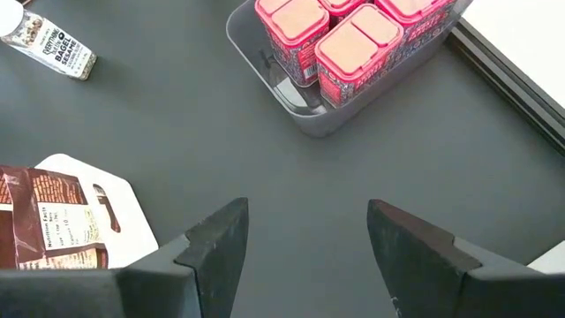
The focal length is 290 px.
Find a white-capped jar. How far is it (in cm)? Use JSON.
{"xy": [30, 34], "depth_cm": 32.0}
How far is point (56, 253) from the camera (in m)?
0.221
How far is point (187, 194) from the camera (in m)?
0.326
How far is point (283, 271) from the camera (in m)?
0.286
